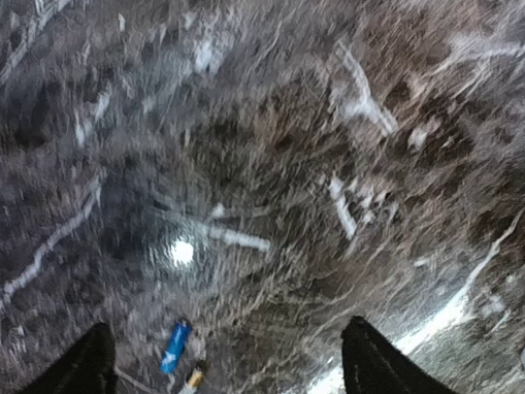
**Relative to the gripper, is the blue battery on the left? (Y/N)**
Y

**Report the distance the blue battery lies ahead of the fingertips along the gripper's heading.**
roughly 9.5 cm

